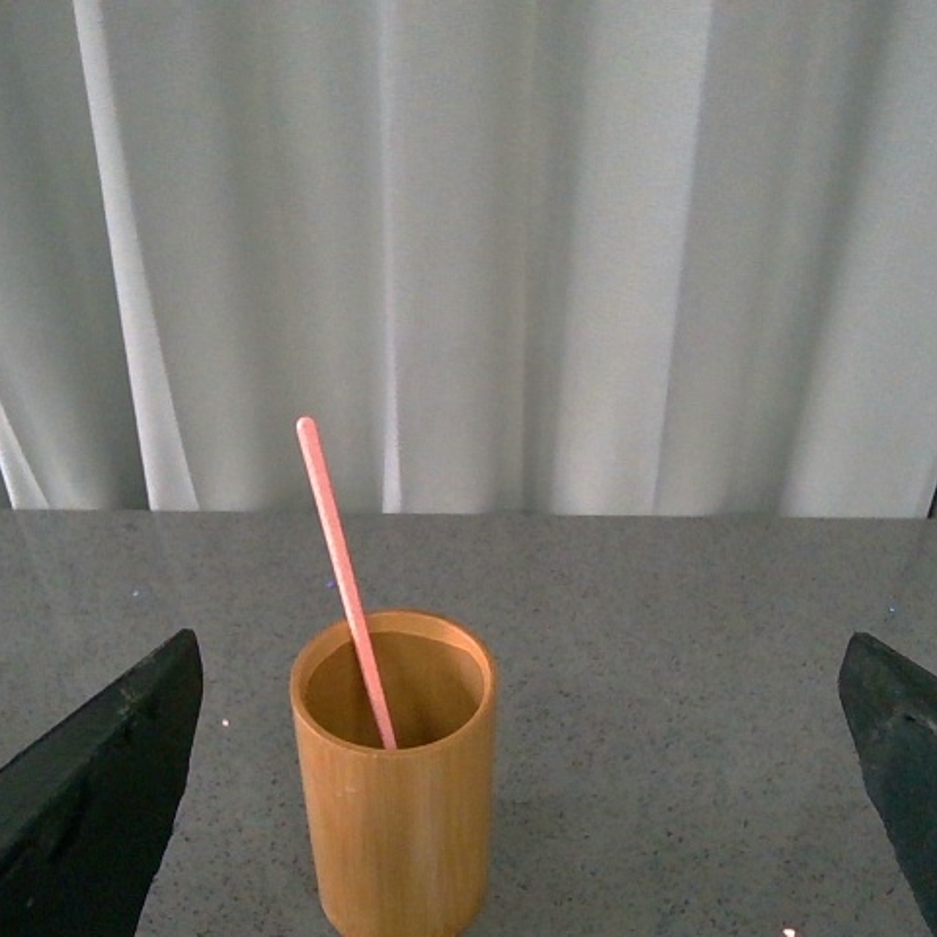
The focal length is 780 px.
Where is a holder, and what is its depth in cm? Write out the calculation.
Location: (393, 809)
Edges: (303, 773), (490, 773)
Apparent size = 490 - 303 = 187 px
Physical size ~ 7.4 cm
Distance from the camera = focal length * physical size / apparent size = 780 * 7.4 / 187 = 30.9 cm
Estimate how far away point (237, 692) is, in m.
0.481
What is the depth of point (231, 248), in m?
0.554
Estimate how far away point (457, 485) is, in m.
0.648
